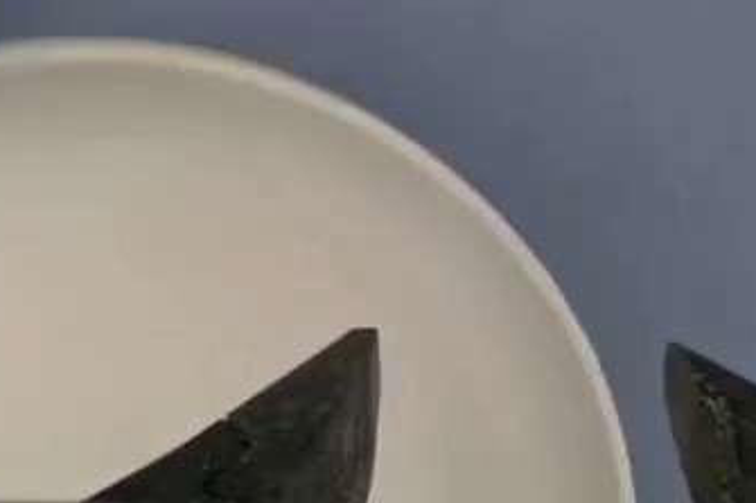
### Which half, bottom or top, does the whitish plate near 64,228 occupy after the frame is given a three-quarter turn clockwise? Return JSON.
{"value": "bottom"}

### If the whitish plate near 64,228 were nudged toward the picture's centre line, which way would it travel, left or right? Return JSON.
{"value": "right"}

